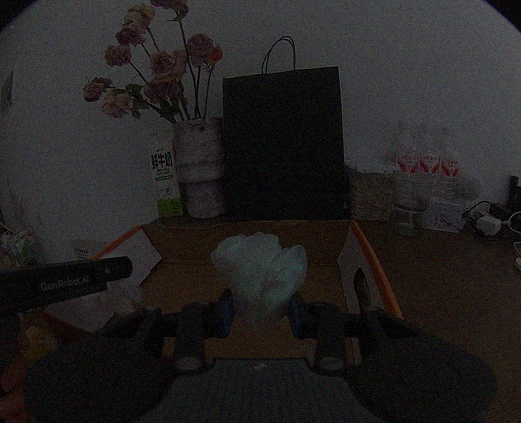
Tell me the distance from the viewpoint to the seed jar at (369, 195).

It's 46.6cm away.

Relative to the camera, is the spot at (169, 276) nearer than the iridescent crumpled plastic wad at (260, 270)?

no

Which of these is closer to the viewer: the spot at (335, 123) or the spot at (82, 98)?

The spot at (335, 123).

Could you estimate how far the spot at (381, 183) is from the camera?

44.7cm from the camera.

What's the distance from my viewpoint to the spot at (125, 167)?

72.0cm.

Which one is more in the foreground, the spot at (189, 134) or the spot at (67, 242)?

The spot at (189, 134), I think.

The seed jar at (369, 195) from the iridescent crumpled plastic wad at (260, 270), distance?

That's roughly 42.6cm.

